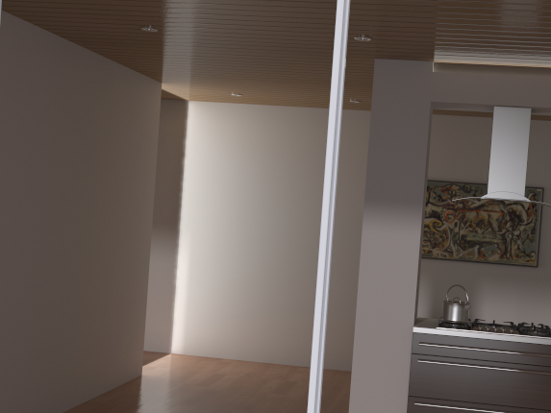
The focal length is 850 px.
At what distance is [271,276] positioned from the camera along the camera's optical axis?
353 inches

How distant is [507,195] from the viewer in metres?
5.66

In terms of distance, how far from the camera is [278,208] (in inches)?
352

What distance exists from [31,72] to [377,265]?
8.53ft

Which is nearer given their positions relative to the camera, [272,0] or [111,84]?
[272,0]

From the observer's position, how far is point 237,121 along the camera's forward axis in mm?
9057

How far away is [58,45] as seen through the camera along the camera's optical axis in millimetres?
6004

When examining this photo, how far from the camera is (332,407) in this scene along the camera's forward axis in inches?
278

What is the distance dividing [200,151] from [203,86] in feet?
4.19

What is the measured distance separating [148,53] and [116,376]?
280cm

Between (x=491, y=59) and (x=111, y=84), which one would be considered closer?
(x=491, y=59)

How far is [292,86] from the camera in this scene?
749 centimetres

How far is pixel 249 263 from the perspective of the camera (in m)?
9.01

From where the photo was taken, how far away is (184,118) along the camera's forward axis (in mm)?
9192

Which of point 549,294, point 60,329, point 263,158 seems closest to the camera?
point 60,329

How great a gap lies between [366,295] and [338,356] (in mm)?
3138

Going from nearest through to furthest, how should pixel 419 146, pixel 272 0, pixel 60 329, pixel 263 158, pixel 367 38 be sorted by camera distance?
1. pixel 272 0
2. pixel 367 38
3. pixel 419 146
4. pixel 60 329
5. pixel 263 158

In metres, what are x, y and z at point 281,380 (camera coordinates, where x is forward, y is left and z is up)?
(8.07, -0.06, -1.66)

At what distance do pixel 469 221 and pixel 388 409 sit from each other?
325cm

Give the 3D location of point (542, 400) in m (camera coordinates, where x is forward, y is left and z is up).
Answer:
(5.45, -1.75, -1.27)

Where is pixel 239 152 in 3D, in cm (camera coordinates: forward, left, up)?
(905, 37, 57)

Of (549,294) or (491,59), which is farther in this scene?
(549,294)

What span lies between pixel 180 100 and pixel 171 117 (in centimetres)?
21
